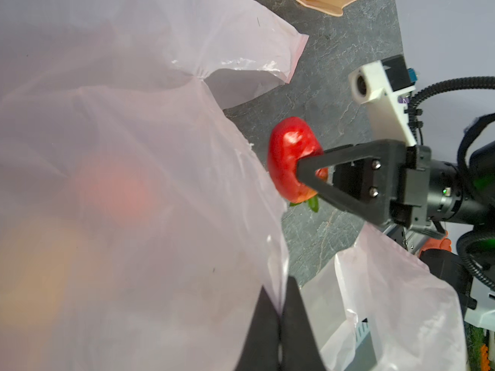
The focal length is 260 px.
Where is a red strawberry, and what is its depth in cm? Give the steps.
Position in the image: (293, 161)
Edges: (288, 199), (300, 118)
Apparent size = √((300 − 288)² + (199 − 118)²) = 82 px
Actual size ≈ 6.2 cm
Distance from the camera = focal length × actual size / apparent size = 260 × 6.2 / 82 = 19.7 cm
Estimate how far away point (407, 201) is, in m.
0.18
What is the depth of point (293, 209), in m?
0.36
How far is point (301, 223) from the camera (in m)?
0.37
